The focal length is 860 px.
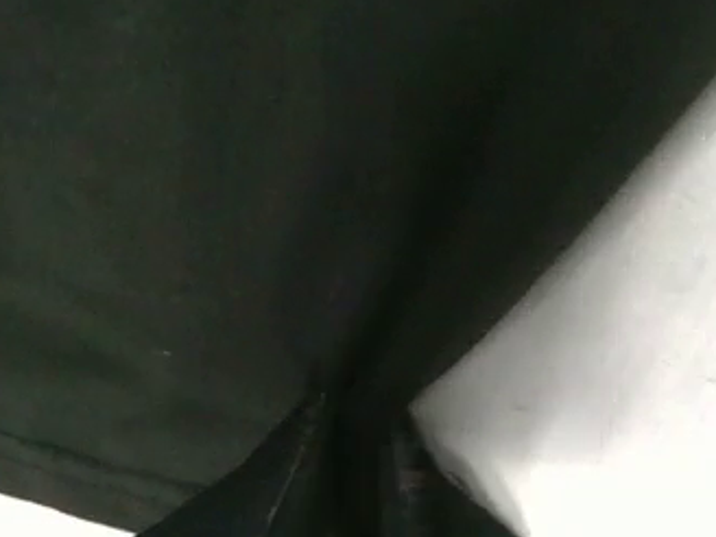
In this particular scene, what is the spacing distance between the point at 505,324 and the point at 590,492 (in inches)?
1.47

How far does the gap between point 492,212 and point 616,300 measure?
22mm

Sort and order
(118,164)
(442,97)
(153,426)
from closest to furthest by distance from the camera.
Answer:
(442,97), (118,164), (153,426)

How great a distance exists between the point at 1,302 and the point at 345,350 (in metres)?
0.069

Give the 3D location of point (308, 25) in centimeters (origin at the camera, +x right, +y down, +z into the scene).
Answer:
(-0.6, -3.0, 11.0)

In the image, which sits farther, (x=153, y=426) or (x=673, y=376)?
(x=153, y=426)

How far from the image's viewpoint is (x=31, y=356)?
16.6cm

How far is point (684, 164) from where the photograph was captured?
0.105m

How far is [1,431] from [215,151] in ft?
0.281

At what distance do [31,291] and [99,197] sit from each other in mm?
30

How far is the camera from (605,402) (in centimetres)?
13.0

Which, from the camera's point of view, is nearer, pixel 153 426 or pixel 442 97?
pixel 442 97

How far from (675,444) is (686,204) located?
4.2 centimetres

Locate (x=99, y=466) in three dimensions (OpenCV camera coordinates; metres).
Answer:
(-0.052, 0.040, 0.172)

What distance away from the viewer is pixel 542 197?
0.374 feet

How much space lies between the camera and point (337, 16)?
0.109 m

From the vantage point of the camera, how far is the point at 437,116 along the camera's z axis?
0.112 meters

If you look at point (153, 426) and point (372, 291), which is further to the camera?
point (153, 426)

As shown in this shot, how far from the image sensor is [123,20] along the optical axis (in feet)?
0.391

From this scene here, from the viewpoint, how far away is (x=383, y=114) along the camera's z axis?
114 mm

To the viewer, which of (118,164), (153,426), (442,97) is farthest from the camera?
(153,426)

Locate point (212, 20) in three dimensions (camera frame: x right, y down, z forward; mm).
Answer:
(-19, -32, 114)

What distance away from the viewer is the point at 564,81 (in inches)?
4.11
